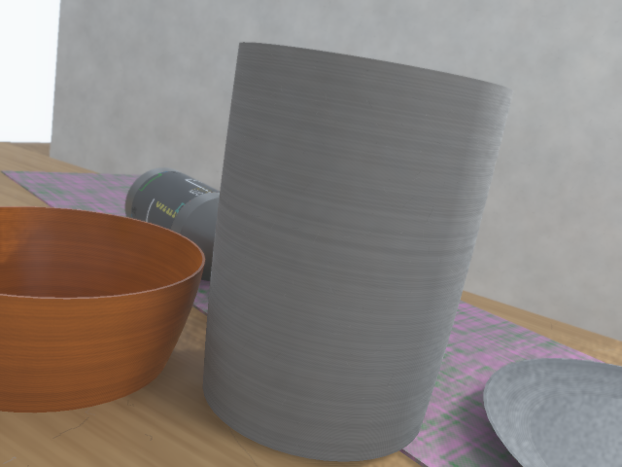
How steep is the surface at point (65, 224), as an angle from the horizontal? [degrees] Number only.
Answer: 83
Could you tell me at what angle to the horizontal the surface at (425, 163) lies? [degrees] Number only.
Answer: 90
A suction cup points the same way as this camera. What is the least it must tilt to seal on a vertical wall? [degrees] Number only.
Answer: 14
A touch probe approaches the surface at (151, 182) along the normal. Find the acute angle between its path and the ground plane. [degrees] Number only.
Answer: 48
